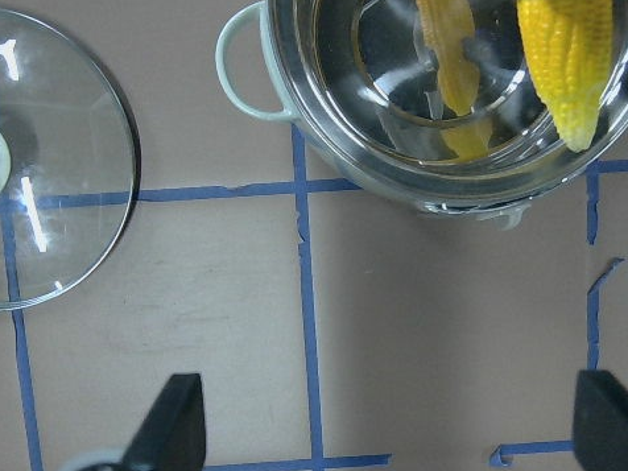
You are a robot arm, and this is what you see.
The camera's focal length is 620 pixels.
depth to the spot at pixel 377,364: 52.1 centimetres.
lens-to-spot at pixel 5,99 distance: 50.0 centimetres.
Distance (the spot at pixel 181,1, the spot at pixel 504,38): 25.0 centimetres.
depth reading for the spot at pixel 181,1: 49.0 centimetres.
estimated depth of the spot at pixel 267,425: 52.9 centimetres.
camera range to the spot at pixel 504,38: 44.8 centimetres.
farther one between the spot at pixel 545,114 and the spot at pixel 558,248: The spot at pixel 558,248.
